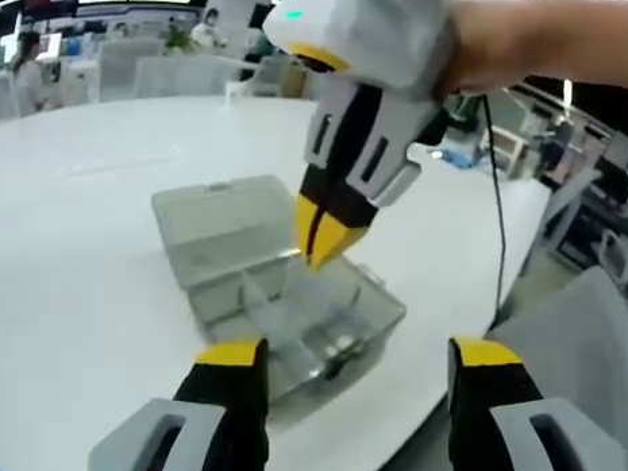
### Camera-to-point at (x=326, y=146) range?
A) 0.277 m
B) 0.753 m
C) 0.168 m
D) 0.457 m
C

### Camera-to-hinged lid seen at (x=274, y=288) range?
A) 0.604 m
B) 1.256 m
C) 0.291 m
C

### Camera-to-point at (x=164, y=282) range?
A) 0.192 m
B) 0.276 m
B

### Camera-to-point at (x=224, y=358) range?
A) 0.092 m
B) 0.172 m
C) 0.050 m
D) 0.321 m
A

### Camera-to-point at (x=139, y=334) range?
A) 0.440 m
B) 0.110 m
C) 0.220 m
C

